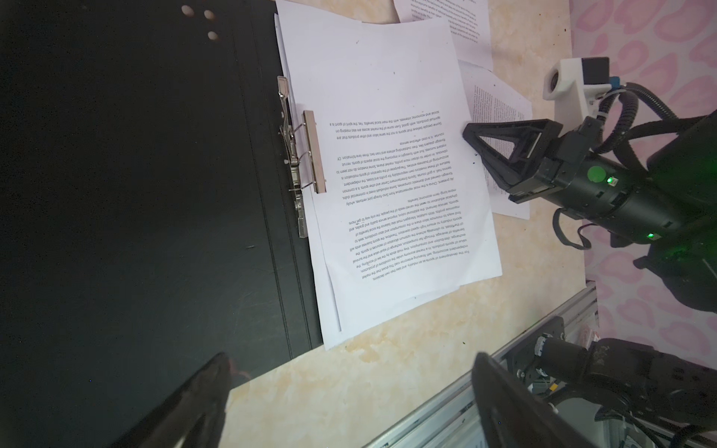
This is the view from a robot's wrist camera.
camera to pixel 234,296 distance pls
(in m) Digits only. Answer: 0.207
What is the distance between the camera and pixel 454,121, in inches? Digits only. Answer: 13.8
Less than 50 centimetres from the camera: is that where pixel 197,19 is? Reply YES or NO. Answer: YES.
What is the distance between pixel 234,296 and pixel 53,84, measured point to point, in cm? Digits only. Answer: 16.8
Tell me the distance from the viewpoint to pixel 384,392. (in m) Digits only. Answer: 0.292
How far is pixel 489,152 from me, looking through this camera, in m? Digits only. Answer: 0.279
